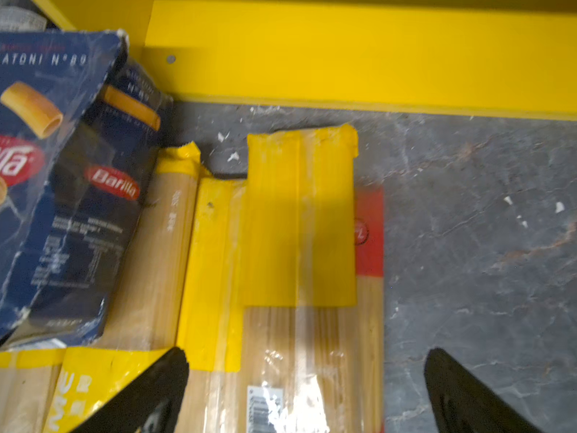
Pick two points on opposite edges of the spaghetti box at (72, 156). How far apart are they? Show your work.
Real size: about 20.4 cm
Opposite edges: (72, 32), (72, 345)
Size in the image = 345 - 32 = 313 px
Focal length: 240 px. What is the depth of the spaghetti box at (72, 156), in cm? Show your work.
Distance = focal length * real size / size in the image = 240 * 20.4 / 313 = 15.6 cm
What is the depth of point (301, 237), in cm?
17.8
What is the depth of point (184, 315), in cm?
19.0
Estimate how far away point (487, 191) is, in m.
0.235
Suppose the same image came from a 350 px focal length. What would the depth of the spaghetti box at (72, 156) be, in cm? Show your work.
Distance = focal length * real size / size in the image = 350 * 20.4 / 313 = 22.8 cm
